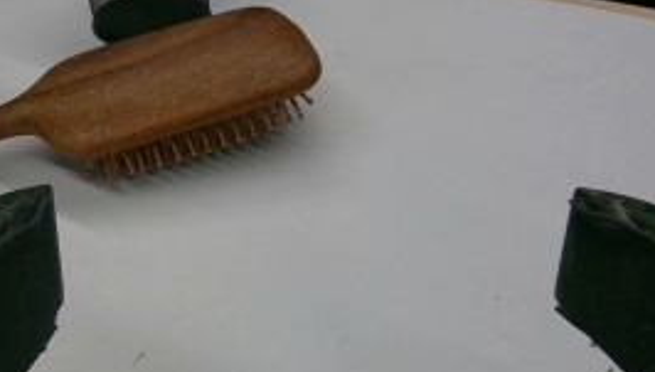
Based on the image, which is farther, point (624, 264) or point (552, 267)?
point (552, 267)

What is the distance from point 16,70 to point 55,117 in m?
0.125

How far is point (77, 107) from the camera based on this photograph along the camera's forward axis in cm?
21.5

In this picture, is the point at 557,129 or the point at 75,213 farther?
the point at 557,129

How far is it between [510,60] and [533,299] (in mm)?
188

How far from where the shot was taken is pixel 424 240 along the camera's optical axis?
22.8 centimetres

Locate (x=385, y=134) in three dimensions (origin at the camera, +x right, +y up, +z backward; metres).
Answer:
(0.029, 0.027, -0.281)

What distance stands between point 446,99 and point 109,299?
210 millimetres

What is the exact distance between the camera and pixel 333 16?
15.11 inches

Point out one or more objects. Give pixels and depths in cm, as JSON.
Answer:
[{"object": "brush", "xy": [158, 92], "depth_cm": 22.2}]

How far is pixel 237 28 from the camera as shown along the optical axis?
0.822ft

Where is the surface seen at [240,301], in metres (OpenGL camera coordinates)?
(-0.033, -0.043, -0.196)

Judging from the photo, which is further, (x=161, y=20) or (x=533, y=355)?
(x=161, y=20)

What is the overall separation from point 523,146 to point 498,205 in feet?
0.165

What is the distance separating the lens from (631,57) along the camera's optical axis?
36.2cm

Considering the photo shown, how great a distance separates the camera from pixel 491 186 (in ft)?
0.844

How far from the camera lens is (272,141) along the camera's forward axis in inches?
10.59

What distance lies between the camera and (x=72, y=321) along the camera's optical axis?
0.182 m
